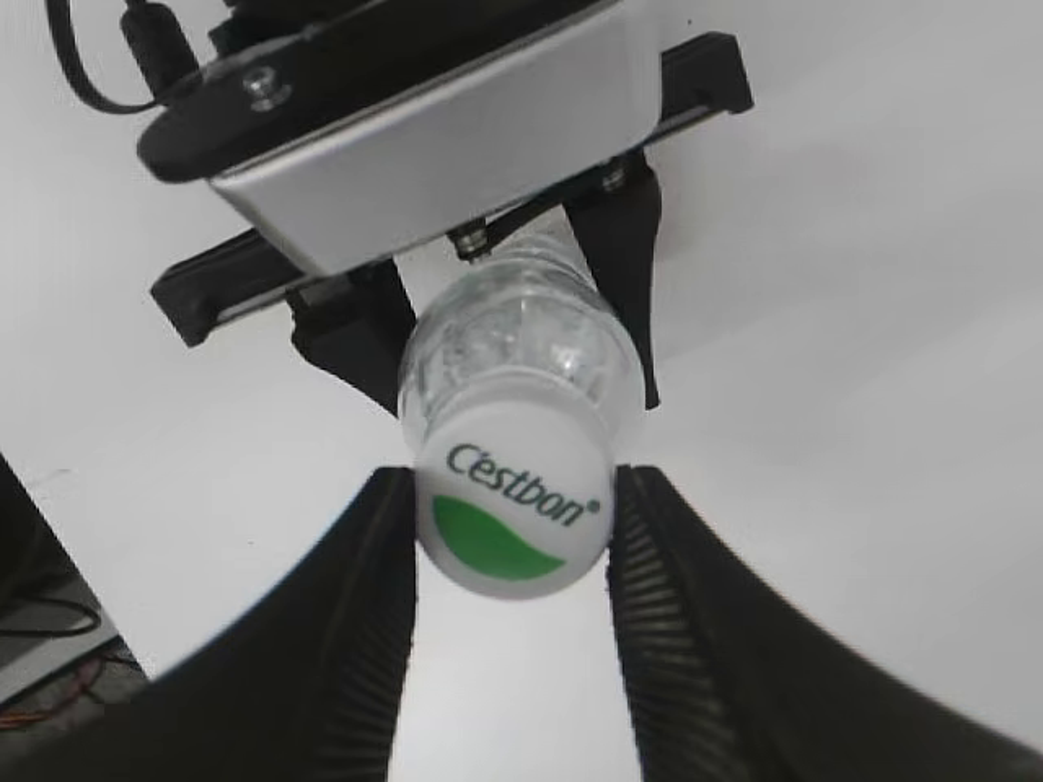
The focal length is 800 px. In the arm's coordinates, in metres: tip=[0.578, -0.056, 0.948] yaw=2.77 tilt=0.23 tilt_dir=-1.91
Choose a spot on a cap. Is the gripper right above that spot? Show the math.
Cap: at (509, 522)
Going straight down, the gripper lands at: (517, 528)
Offset right in the image ≈ -0.001 m
Offset up in the image ≈ 0.002 m
Image right, in the arm's axes = (cos(yaw), sin(yaw)) = (cos(2.77), sin(2.77)) = (-0.932, 0.363)
Image up, in the arm's axes = (-sin(yaw), cos(yaw)) = (-0.363, -0.932)
Move = offset right · image right + offset up · image up = -0.001 · (-0.932, 0.363) + 0.002 · (-0.363, -0.932) = (0.000, -0.002) m
New position = tip + move = (0.578, -0.056) + (0.000, -0.002) = (0.578, -0.058) m
Length of the move = √(0.000² + (-0.002)²) = 0.002 m
Lined up (within 0.02 m)? 0.002 < 0.02, so yes
